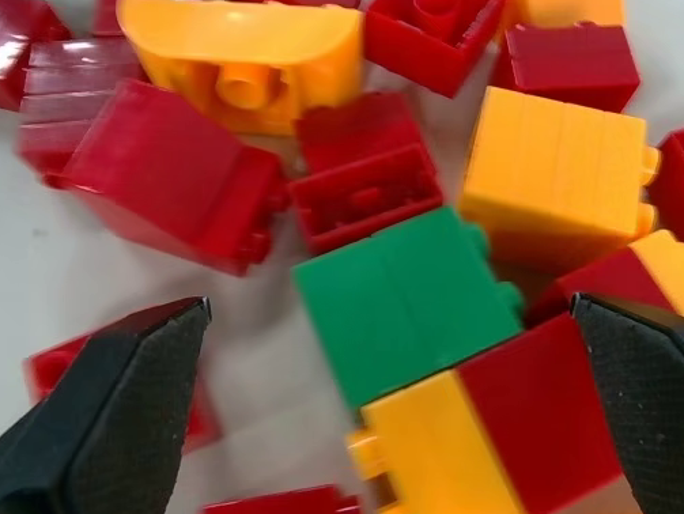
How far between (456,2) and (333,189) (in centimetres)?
6.3

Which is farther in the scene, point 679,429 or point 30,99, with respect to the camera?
point 30,99

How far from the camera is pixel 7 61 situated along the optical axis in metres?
0.141

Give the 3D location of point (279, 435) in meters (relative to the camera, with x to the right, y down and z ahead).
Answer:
(-0.014, 0.040, 0.121)

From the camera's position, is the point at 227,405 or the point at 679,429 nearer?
the point at 679,429

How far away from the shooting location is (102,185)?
11.0 cm

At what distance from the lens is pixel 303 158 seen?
0.134 meters

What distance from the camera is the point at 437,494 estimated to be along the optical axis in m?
0.093

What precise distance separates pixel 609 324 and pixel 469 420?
1.20 inches

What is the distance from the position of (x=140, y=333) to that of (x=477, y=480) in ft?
0.204

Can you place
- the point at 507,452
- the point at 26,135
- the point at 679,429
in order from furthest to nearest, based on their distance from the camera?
the point at 26,135, the point at 507,452, the point at 679,429

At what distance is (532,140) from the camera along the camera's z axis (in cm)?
11.9

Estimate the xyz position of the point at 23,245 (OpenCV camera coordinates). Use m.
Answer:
(-0.081, -0.003, 0.141)

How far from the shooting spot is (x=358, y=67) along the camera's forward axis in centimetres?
13.9

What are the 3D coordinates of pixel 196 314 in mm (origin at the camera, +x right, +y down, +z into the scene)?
(-25, 10, 95)

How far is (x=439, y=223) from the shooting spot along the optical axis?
112 mm

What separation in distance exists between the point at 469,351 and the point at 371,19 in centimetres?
8.8

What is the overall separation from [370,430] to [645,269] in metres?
0.065

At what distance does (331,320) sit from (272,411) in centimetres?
3.1

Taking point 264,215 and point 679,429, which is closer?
point 679,429

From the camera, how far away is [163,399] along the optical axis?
8.0cm

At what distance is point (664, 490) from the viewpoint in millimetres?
72

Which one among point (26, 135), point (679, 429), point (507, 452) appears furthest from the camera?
point (26, 135)
